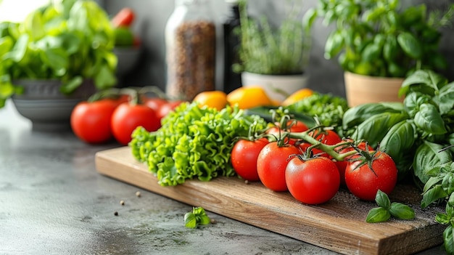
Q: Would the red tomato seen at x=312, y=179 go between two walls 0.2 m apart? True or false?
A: True
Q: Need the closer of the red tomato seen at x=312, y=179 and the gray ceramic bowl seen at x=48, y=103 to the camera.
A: The red tomato, I think.
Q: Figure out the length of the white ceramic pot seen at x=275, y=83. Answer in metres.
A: It's about 0.11 m long.
